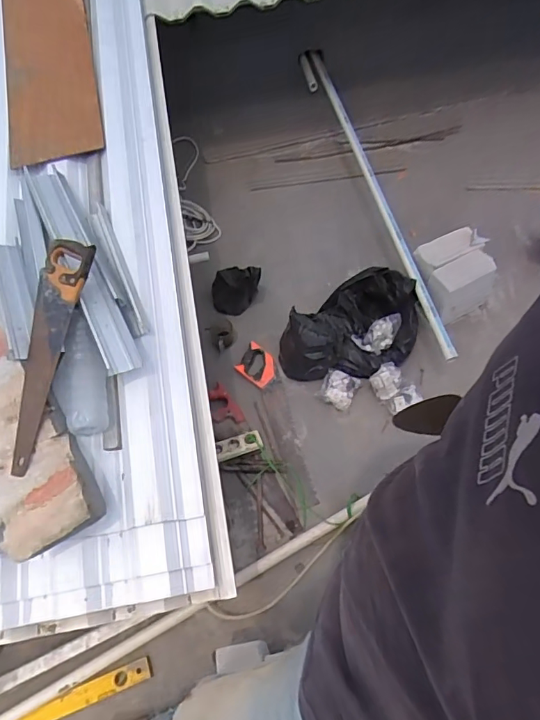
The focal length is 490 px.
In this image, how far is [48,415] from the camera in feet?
3.327

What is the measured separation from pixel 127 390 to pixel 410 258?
930 millimetres

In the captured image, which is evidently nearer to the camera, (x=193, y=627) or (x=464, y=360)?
(x=193, y=627)

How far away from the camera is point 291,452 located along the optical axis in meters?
1.433

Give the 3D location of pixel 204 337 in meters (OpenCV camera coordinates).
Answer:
(-0.209, -0.073, 1.586)

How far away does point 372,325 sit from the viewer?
5.048 ft

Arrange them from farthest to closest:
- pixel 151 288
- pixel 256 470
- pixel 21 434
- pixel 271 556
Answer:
pixel 256 470 > pixel 271 556 > pixel 151 288 > pixel 21 434

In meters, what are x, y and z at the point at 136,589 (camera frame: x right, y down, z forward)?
(-0.264, 0.454, 0.977)

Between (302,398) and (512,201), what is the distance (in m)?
1.190

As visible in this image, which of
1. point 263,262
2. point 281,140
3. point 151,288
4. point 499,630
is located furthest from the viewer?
point 281,140

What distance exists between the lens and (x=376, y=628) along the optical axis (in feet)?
1.146

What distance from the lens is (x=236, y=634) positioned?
1243 mm

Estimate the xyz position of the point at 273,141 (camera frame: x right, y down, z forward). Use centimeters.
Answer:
(1.6, -91.5, 207.0)

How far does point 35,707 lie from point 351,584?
1159mm

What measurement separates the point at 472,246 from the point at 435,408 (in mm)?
834

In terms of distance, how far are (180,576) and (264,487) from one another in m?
0.454

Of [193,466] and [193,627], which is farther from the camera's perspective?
[193,627]

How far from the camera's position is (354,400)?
58.03 inches

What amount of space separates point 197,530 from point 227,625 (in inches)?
16.37

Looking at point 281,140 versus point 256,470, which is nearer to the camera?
point 256,470

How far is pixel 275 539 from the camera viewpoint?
53.00 inches

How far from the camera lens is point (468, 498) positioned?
10.55 inches

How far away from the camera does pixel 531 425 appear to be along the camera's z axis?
0.240 meters
